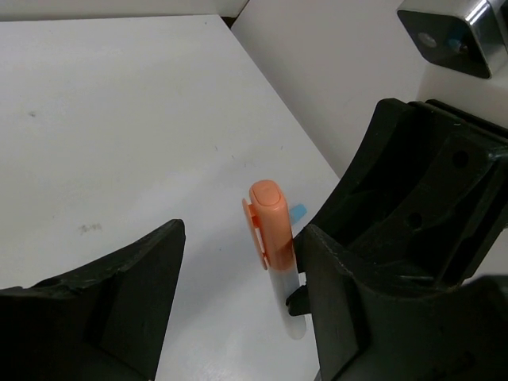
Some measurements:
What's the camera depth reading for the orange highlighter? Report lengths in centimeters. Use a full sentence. The orange highlighter sits 13.3 cm from the camera.
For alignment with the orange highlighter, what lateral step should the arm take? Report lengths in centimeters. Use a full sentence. The TCP must translate sideways to align with the orange highlighter, by 1.2 cm right.
